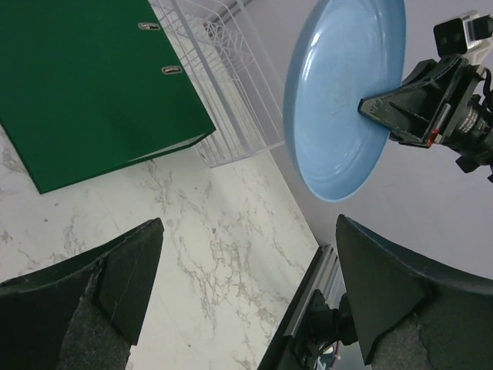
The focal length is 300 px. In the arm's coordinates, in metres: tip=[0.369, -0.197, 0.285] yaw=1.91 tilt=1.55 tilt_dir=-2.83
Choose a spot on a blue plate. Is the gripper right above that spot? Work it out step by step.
Blue plate: at (348, 55)
Where the gripper would land: (43, 319)
Gap right in the picture ≈ 0.078 m
Gap up in the picture ≈ 0.193 m
Picture right, in the arm's axes = (cos(yaw), sin(yaw)) = (cos(1.91), sin(1.91)) = (-0.333, 0.943)
Picture up, in the arm's axes = (-sin(yaw), cos(yaw)) = (-0.943, -0.333)
Move = gap right * picture right + gap up * picture up = 0.078 * (-0.333, 0.943) + 0.193 * (-0.943, -0.333) = (-0.208, 0.009) m
New position = tip + move = (0.369, -0.197) + (-0.208, 0.009) = (0.161, -0.188) m
Distance to move = sqrt((-0.208)^2 + 0.009^2) = 0.208 m
Lined up (within 0.02 m)? 0.208 >= 0.02, so no
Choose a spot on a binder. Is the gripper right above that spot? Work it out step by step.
Binder: at (100, 99)
Where the gripper would land: (43, 319)
Gap right in the picture ≈ -0.046 m (measured parallel to the ground, though from here the point appears right of the landing spot)
Gap up in the picture ≈ 0.266 m
Picture right, in the arm's axes = (cos(yaw), sin(yaw)) = (cos(1.91), sin(1.91)) = (-0.333, 0.943)
Picture up, in the arm's axes = (-sin(yaw), cos(yaw)) = (-0.943, -0.333)
Move = gap right * picture right + gap up * picture up = -0.046 * (-0.333, 0.943) + 0.266 * (-0.943, -0.333) = (-0.236, -0.132) m
New position = tip + move = (0.369, -0.197) + (-0.236, -0.132) = (0.133, -0.329) m
Distance to move = sqrt((-0.236)^2 + (-0.132)^2) = 0.270 m
Lined up (within 0.02 m)? 0.270 >= 0.02, so no
